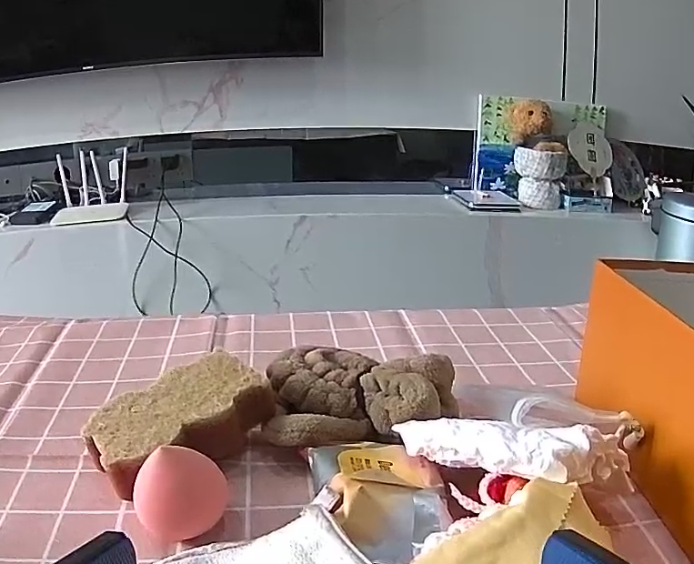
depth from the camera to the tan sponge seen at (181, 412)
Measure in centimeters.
about 41.2 centimeters
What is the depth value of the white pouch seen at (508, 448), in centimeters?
about 32.9 centimeters
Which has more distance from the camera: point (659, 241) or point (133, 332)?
point (659, 241)
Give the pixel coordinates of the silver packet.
(397, 505)
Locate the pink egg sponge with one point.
(181, 494)
